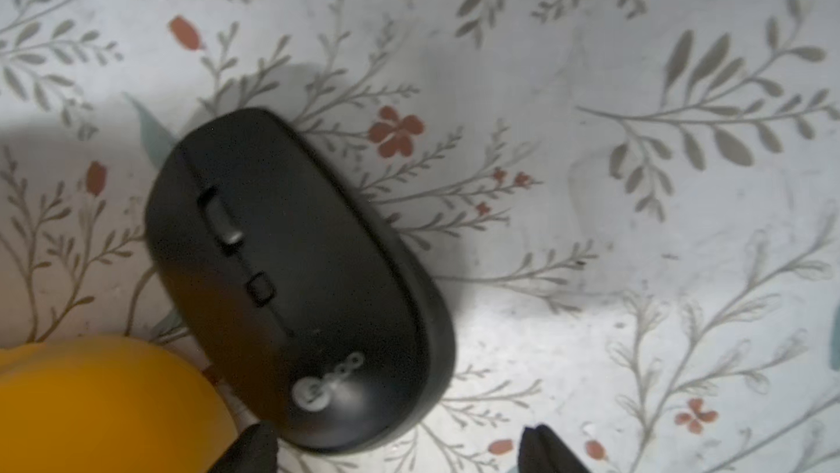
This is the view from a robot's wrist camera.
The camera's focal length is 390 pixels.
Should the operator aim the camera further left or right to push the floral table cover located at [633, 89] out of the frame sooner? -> left
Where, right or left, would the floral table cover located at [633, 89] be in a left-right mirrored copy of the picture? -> left
